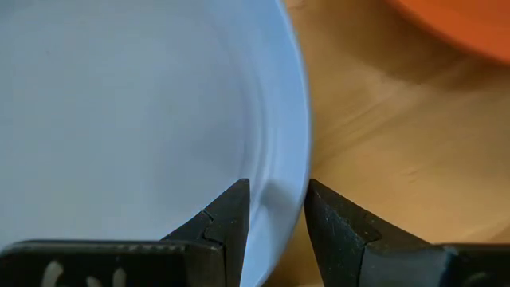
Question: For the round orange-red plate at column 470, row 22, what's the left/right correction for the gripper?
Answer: right: 6.5 cm

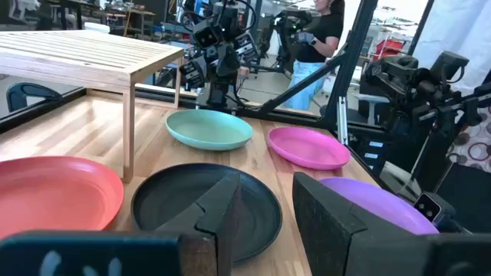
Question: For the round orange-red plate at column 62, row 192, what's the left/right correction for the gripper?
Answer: left: 25.5 cm

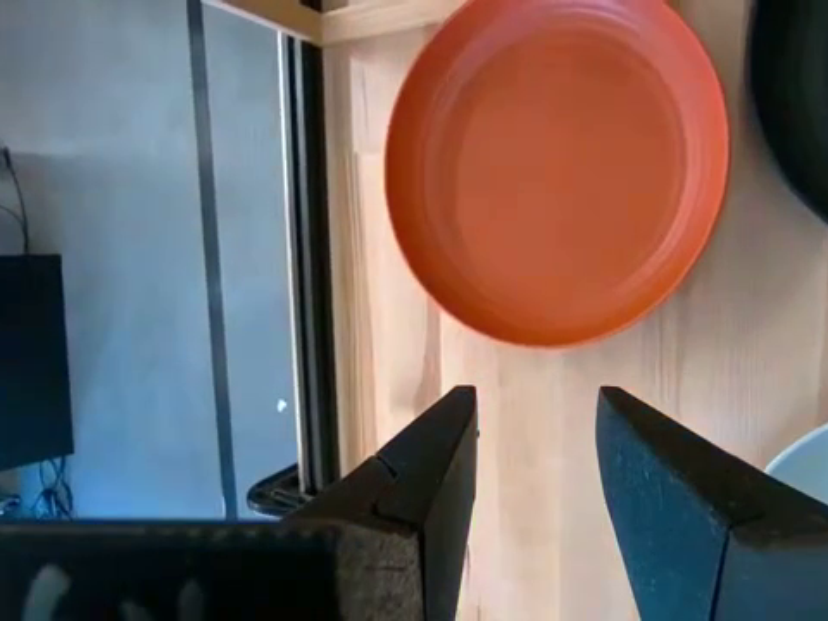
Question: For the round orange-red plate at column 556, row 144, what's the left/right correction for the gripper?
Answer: right: 2.4 cm

